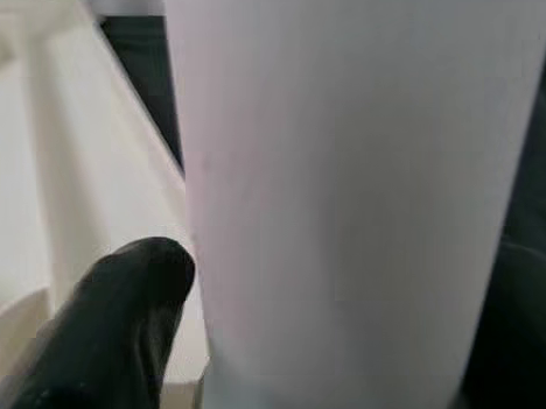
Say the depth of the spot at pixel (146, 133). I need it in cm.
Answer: 27 centimeters.
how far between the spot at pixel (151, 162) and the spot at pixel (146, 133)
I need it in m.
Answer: 0.03 meters.
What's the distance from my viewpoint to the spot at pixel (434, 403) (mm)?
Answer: 62 millimeters.
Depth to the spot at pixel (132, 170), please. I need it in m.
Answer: 0.24 meters.
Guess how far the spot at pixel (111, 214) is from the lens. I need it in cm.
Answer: 21 centimeters.
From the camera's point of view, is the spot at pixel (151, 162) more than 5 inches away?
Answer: Yes.
